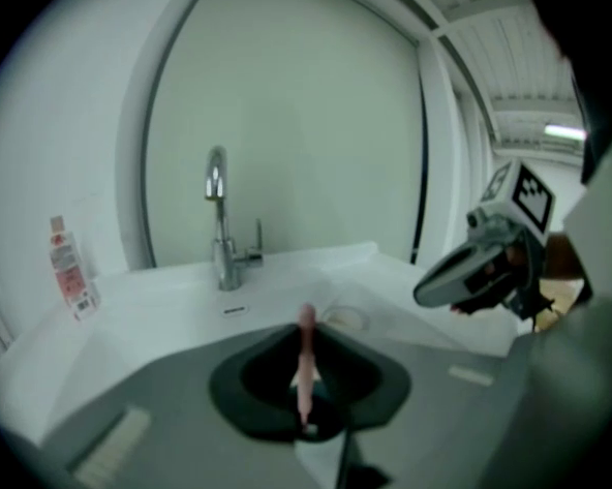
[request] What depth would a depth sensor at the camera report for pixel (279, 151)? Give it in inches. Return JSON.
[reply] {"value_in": 18.3}
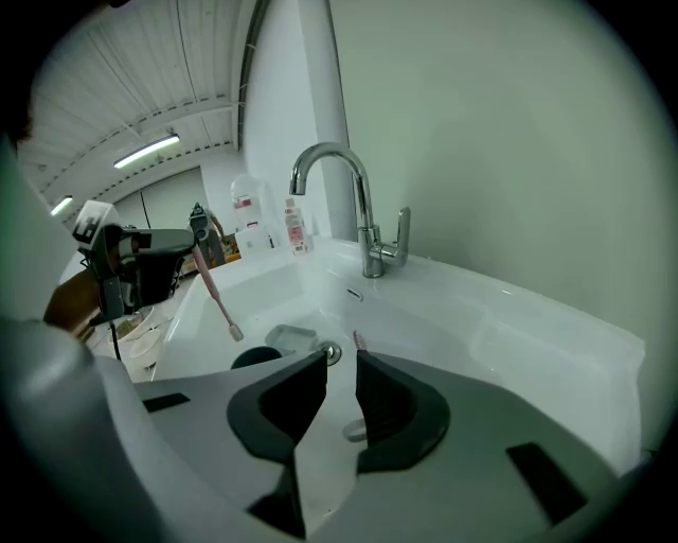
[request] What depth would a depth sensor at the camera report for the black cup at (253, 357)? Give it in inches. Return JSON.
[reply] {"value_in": 8.3}
